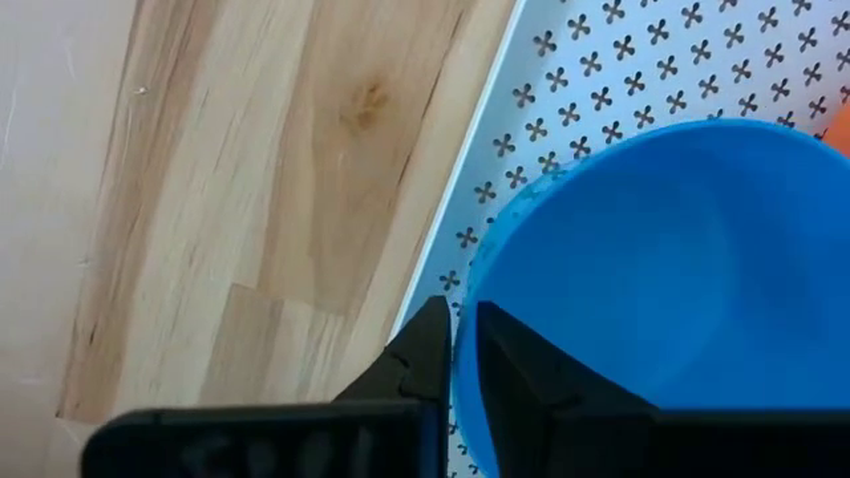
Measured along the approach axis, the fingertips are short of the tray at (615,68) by 4.8 cm.
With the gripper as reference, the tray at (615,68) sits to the right.
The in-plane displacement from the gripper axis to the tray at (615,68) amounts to 4.8 cm right and 6.1 cm up.
